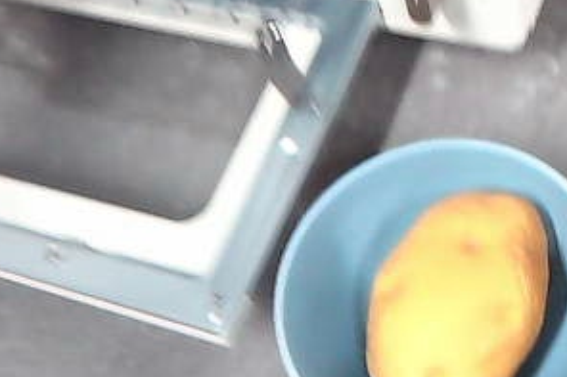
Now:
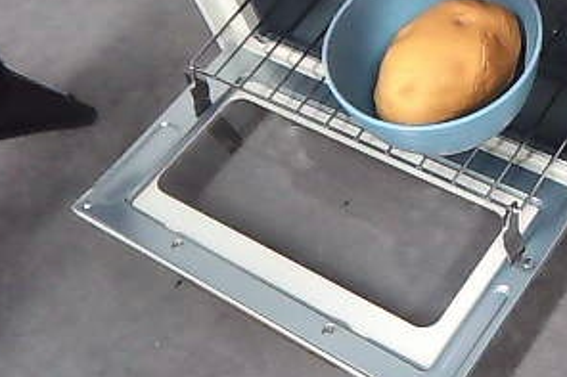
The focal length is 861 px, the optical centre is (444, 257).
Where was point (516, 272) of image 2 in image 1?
[305, 121]
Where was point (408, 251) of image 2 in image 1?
[175, 132]
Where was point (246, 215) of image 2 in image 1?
out of view
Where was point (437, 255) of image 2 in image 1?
[213, 128]
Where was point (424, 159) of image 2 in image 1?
[165, 5]
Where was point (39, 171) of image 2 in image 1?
out of view
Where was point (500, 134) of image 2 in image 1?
out of view
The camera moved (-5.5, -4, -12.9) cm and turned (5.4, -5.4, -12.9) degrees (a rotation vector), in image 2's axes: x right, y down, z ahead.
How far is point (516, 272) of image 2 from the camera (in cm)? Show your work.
Same point in image 1: (305, 121)
Lens distortion: small
With the camera's turn undone = (305, 121) rotated by (-5.4, 5.4, 12.9) degrees = (412, 186)
Parallax in x = 412 - 516 = -104 px
Pixels from centre = 412 - 444 = -32 px
Depth = (focal length × move right - pixels from centre × move ahead) / parallax = (861 × (-5.5) - (-32) × (-12.9)) / (-104) = (-4735.5 - 412.8) / (-104) = -5148.3 / (-104) = 49.5 cm
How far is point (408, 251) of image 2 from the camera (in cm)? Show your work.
Same point in image 1: (175, 132)
Lens distortion: small
With the camera's turn undone = (175, 132) rotated by (-5.4, 5.4, 12.9) degrees = (288, 169)
Parallax in x = 288 - 408 = -120 px
Pixels from centre = 288 - 444 = -156 px
Depth = (focal length × move right - pixels from centre × move ahead) / parallax = (861 × (-5.5) - (-156) × (-12.9)) / (-120) = (-4735.5 - 2012.4) / (-120) = -6747.9 / (-120) = 56.2 cm
